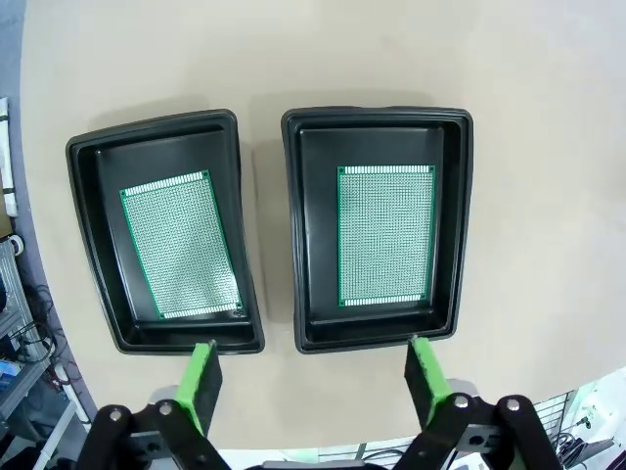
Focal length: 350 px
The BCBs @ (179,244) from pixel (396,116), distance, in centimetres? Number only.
20

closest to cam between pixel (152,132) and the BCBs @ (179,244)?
pixel (152,132)

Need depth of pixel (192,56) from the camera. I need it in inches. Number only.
9

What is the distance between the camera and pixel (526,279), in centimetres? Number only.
31

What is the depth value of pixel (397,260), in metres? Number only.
0.29

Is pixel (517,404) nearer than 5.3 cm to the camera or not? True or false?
false

